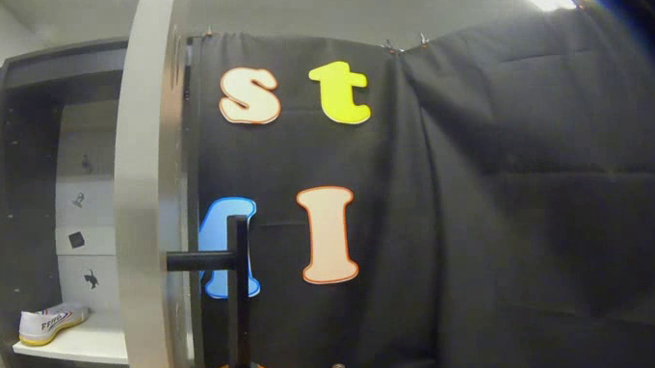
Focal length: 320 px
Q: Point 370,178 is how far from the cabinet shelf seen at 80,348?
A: 34.9 inches
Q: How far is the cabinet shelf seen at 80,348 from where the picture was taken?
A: 13.0 inches
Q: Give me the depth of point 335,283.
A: 34.9 inches
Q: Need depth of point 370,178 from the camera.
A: 38.0 inches
